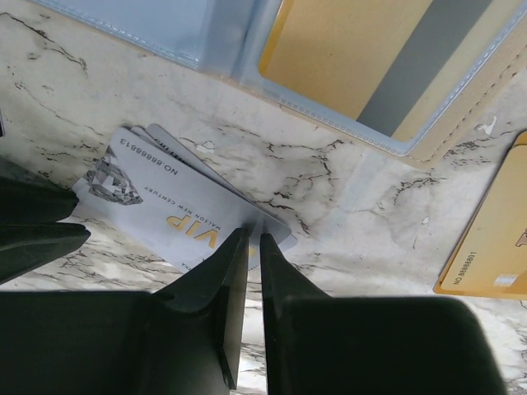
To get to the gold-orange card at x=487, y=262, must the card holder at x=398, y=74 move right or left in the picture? right
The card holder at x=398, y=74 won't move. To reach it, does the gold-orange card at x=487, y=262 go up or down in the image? up
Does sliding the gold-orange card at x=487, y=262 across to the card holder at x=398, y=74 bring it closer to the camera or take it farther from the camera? closer
